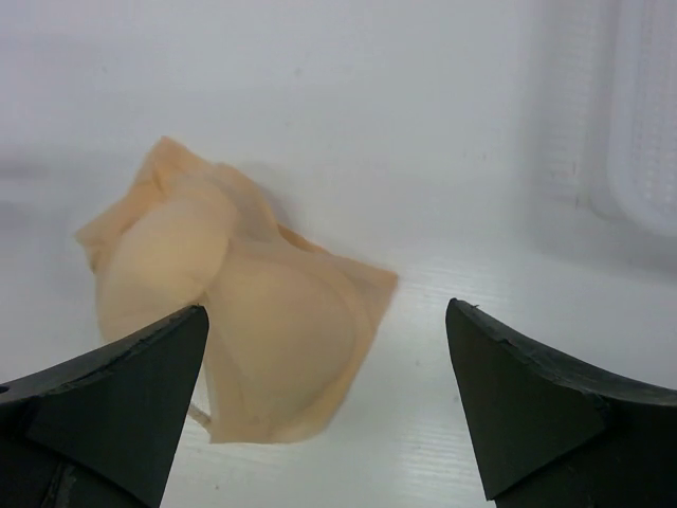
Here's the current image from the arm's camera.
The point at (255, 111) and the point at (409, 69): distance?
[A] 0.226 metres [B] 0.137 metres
B
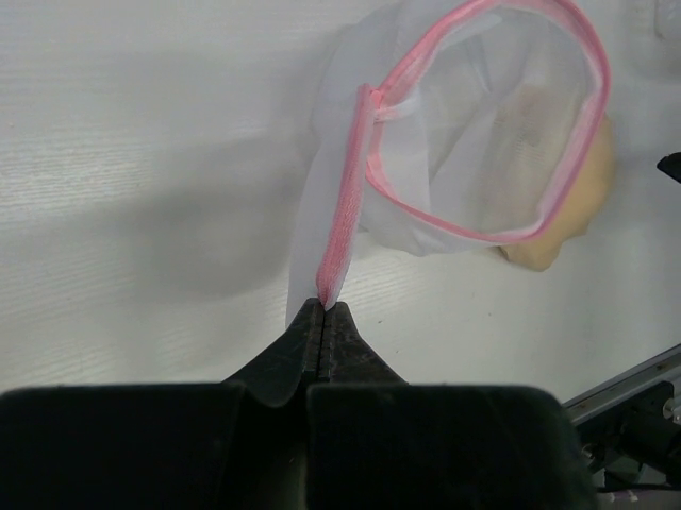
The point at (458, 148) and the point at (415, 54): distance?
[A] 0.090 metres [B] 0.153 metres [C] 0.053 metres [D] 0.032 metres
B
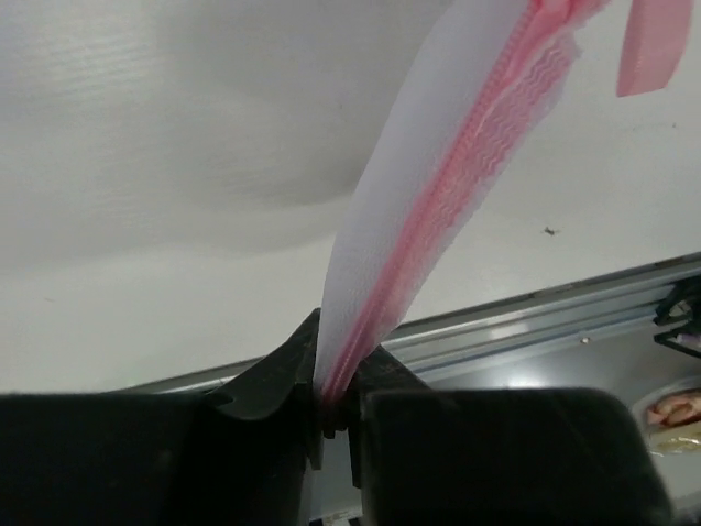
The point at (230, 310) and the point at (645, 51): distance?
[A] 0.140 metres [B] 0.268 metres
B
